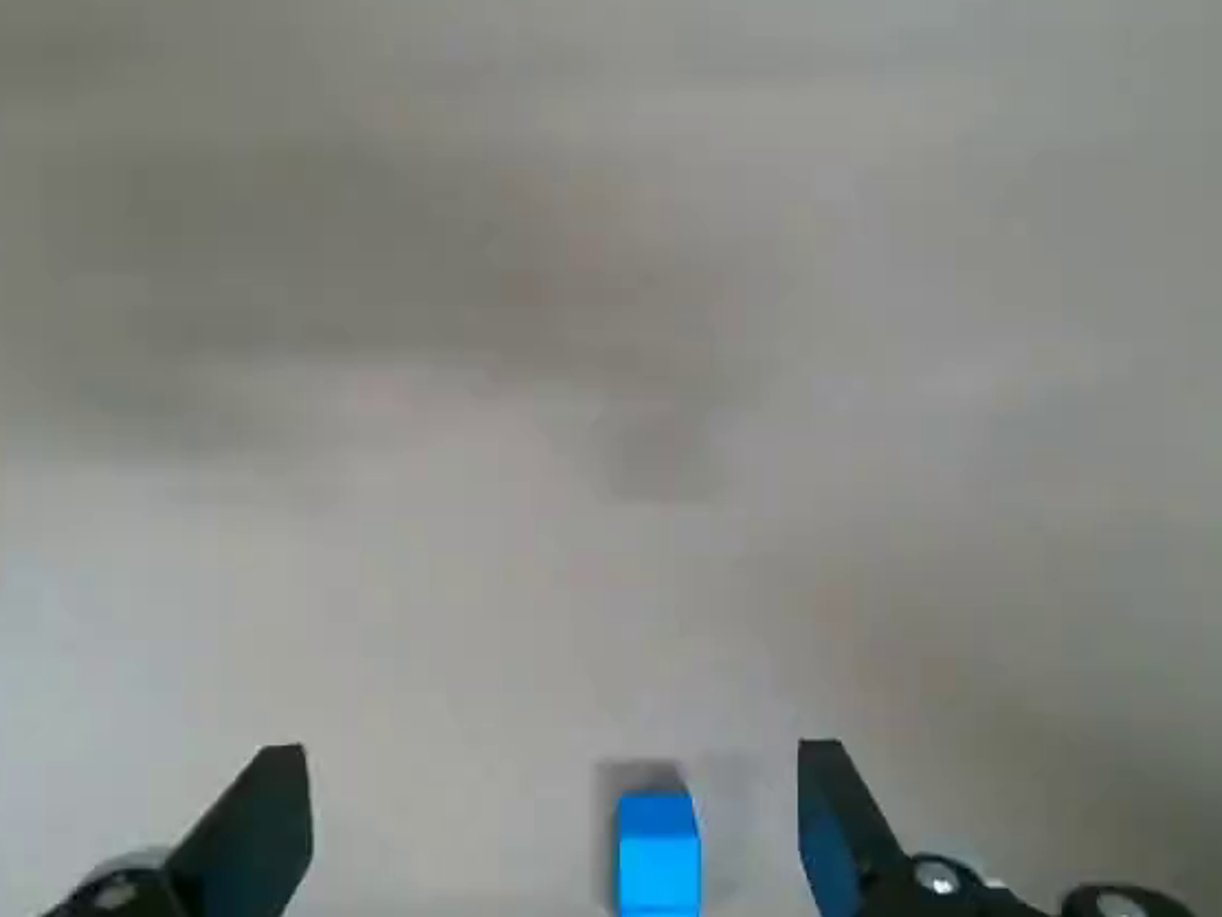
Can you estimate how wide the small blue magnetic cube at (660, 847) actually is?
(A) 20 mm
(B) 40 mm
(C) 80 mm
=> (A) 20 mm
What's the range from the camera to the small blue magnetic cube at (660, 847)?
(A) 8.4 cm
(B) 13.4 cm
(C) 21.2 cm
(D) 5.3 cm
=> (C) 21.2 cm
